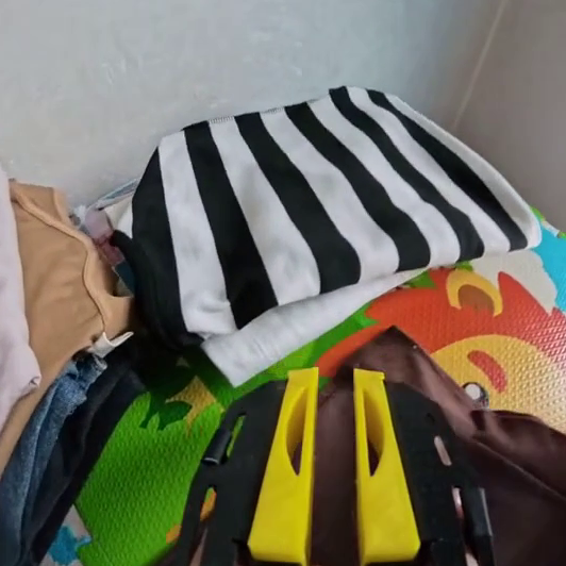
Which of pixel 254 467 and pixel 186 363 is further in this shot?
pixel 186 363

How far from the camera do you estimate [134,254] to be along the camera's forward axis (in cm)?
22.7

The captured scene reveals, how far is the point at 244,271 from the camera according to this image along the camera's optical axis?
8.46 inches

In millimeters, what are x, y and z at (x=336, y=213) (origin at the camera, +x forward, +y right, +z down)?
(256, 44, -61)

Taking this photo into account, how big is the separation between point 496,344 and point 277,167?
28.6cm

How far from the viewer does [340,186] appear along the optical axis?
281 mm

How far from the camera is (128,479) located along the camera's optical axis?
19.8cm

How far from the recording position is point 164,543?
0.537ft

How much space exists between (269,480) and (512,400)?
0.867 feet

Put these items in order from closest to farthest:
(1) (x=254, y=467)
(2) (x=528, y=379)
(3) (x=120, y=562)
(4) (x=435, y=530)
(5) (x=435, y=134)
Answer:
(4) (x=435, y=530) → (1) (x=254, y=467) → (3) (x=120, y=562) → (2) (x=528, y=379) → (5) (x=435, y=134)

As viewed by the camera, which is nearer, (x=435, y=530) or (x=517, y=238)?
(x=435, y=530)

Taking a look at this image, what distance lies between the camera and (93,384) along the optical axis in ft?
0.64

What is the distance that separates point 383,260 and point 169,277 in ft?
0.52

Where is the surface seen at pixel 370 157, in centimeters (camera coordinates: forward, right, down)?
(31.6, 8.9, -14.1)

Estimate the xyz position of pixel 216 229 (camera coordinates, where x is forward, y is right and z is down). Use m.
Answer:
(0.256, -0.056, -0.046)

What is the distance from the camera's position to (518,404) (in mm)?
205

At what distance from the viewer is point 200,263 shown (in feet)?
0.75

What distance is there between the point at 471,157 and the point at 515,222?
0.344 ft

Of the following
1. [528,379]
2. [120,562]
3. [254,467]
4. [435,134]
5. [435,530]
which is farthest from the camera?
[435,134]

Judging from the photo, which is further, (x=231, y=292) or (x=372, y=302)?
(x=372, y=302)

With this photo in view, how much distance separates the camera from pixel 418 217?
0.25m

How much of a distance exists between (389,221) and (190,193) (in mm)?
184

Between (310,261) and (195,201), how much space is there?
0.13 meters
